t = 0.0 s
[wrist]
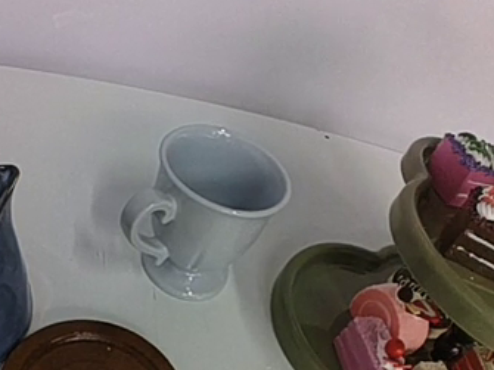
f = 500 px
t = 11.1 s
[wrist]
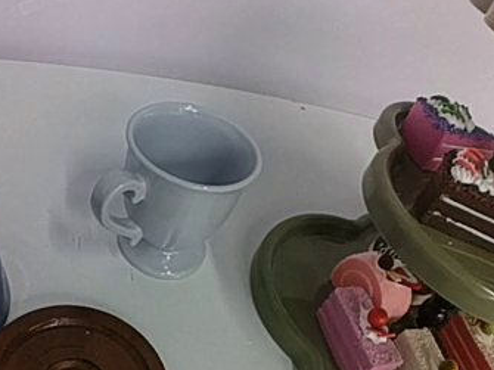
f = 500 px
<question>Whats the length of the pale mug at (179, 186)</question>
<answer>close to 11.6 centimeters</answer>
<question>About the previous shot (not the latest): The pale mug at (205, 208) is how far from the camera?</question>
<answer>It's 28.3 centimeters away.</answer>
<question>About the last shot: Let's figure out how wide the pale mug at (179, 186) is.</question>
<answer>7.4 centimeters wide.</answer>
